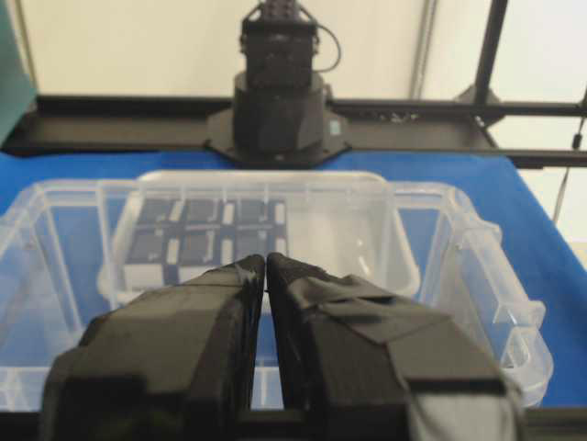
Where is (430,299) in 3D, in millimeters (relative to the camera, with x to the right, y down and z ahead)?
(114, 64, 449)

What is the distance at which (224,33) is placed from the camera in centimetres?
161.3

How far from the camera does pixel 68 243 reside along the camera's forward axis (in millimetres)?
432

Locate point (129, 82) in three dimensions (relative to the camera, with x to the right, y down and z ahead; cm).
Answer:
(-44.3, -38.9, 168.7)

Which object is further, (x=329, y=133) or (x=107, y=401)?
(x=329, y=133)

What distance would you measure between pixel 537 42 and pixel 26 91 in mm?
1296

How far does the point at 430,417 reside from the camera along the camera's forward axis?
6.5cm

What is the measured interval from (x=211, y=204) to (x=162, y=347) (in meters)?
0.361

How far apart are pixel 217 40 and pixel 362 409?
5.418ft

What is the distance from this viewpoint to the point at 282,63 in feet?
2.384

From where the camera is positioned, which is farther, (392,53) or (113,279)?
(392,53)

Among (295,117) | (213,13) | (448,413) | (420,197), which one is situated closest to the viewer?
(448,413)

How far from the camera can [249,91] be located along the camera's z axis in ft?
2.436

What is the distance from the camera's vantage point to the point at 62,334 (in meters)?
0.447

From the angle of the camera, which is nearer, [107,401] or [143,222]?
[107,401]

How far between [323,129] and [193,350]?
737 millimetres

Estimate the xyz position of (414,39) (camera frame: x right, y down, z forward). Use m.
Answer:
(0.362, -0.487, 1.606)

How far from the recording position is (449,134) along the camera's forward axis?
33.80 inches

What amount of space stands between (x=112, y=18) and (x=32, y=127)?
2.778 ft

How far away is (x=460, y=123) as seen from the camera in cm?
89.3

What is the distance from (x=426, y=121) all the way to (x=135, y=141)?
438mm

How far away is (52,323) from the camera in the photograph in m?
0.431

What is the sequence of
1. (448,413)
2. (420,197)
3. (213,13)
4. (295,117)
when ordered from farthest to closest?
1. (213,13)
2. (295,117)
3. (420,197)
4. (448,413)
